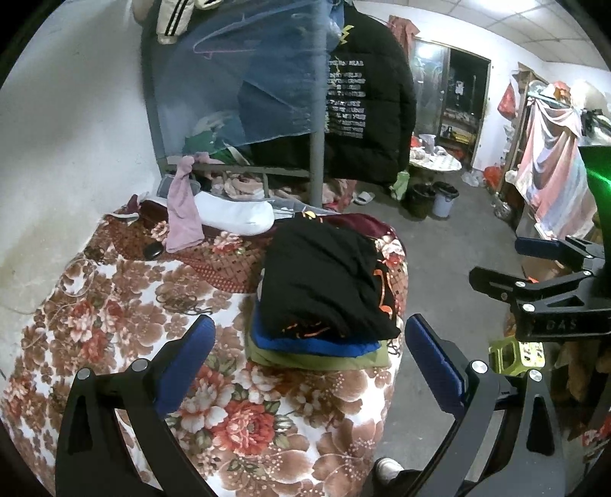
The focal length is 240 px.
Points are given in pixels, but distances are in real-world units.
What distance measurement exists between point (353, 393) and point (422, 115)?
3329 millimetres

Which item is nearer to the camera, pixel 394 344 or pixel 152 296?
pixel 394 344

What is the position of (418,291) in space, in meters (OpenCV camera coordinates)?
(0.642, 0.229, 1.266)

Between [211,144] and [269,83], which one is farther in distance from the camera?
[211,144]

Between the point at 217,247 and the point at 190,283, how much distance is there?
0.506 ft

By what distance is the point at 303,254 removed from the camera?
445 millimetres

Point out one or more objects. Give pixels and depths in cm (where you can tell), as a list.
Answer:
- pink cloth (183, 214): 78.7 cm
- white pillow (237, 214): 78.0 cm
- flowered bed (115, 306): 52.9 cm
- green stool (516, 356)
- metal bunk post (317, 153): 68.6 cm
- black jacket (367, 115): 60.2 cm

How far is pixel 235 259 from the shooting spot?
0.702 metres

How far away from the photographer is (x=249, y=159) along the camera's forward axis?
2.902 ft

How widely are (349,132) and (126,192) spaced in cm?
102.1

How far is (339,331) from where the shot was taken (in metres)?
0.378

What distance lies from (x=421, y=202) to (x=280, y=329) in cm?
177.3

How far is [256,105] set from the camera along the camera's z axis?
645 millimetres

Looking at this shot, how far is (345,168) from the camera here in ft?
2.548

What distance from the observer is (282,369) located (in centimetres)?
45.0

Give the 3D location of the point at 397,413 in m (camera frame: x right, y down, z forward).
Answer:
(0.356, 0.652, 0.742)

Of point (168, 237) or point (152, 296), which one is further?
point (168, 237)

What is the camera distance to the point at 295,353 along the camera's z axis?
0.434m
